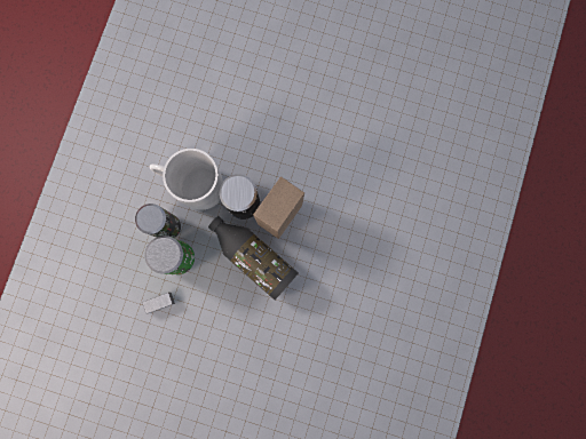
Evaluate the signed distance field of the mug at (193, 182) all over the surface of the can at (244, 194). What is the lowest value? Approx. 7 mm.
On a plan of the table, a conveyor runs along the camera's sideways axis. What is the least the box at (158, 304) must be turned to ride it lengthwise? Approx. 20 degrees.
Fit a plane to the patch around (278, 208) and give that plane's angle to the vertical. Approx. 90 degrees.
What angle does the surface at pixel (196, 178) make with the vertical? Approx. 89 degrees.
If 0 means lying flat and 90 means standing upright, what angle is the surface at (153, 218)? Approx. 0 degrees.
